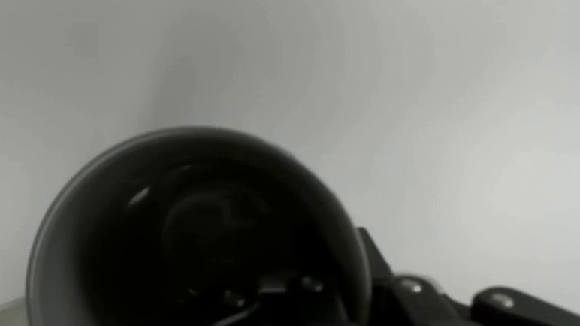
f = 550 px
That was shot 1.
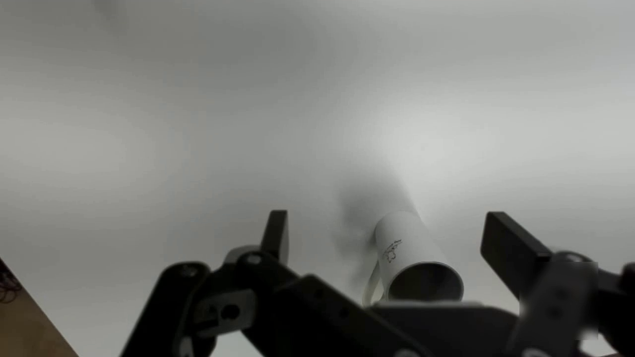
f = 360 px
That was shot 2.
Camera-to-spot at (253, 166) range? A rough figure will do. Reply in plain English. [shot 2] The estimated depth of the spot at (253, 166) from the camera is 466 mm.
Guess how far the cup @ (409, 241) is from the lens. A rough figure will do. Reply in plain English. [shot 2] The estimated depth of the cup @ (409, 241) from the camera is 415 mm.
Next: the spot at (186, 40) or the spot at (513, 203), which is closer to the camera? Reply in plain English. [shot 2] Comparing how far the spot at (186, 40) and the spot at (513, 203) are from the camera, the nearer is the spot at (186, 40).
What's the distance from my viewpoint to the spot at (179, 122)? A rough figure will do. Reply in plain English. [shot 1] Looking through the camera, the spot at (179, 122) is about 257 mm away.
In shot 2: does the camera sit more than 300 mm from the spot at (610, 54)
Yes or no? Yes.
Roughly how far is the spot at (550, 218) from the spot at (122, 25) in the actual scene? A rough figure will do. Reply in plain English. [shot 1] In the real scene, the spot at (550, 218) and the spot at (122, 25) are separated by 215 mm, point to point.
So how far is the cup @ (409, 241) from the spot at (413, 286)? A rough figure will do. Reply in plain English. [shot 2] The 3D distance between the cup @ (409, 241) and the spot at (413, 286) comes to 58 mm.
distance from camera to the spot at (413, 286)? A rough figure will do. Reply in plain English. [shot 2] From the lens, the spot at (413, 286) is about 429 mm away.
